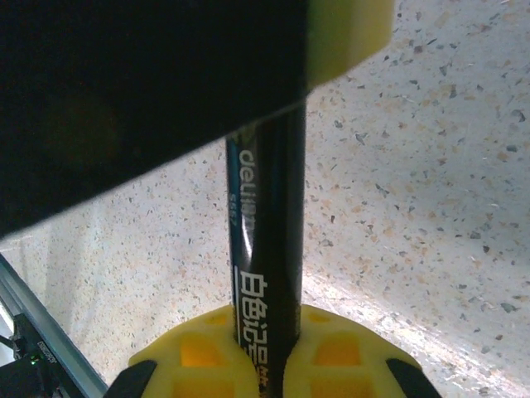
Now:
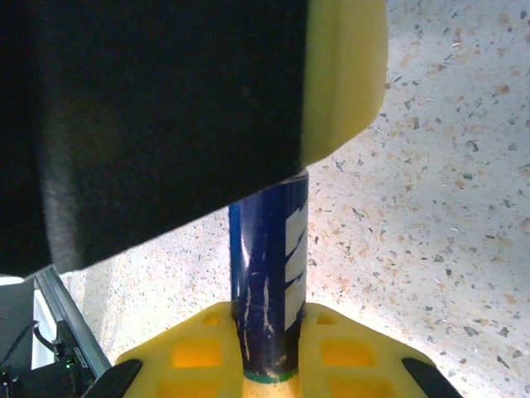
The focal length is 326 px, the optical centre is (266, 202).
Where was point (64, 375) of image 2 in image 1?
[29, 373]
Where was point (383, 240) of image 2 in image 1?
[412, 217]
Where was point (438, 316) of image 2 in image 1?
[472, 294]
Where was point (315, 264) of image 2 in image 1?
[330, 245]
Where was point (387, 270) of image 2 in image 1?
[415, 249]
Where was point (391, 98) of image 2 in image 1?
[423, 62]
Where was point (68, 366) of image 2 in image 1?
[33, 362]
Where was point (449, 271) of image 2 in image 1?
[486, 248]
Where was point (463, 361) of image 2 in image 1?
[499, 337]
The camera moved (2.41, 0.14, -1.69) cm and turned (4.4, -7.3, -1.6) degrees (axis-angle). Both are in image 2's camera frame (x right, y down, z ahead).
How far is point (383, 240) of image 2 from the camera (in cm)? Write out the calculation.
In image 1: (412, 217)
Lens distortion: small
With the camera's turn undone = (412, 217) rotated by (-4.4, 7.3, 1.6) degrees = (466, 249)
Disparity in x = 466 - 383 = 83 px
Pixels from centre = 466 - 266 = 200 px
Depth = (focal length * move right - pixels from centre * move ahead) / disparity = (326 * 2.41 - 200 * (-1.69)) / 83 = (785.66 - (-338)) / 83 = 1123.66 / 83 = 13.5 cm
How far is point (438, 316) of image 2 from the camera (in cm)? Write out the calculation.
In image 1: (472, 294)
Lens distortion: small
With the camera's turn undone = (472, 294) rotated by (-4.4, 7.3, 1.6) degrees = (539, 339)
Disparity in x = 539 - 438 = 101 px
Pixels from centre = 539 - 266 = 273 px
Depth = (focal length * move right - pixels from centre * move ahead) / disparity = (326 * 2.41 - 273 * (-1.69)) / 101 = (785.66 - (-461.37)) / 101 = 1247.03 / 101 = 12.3 cm
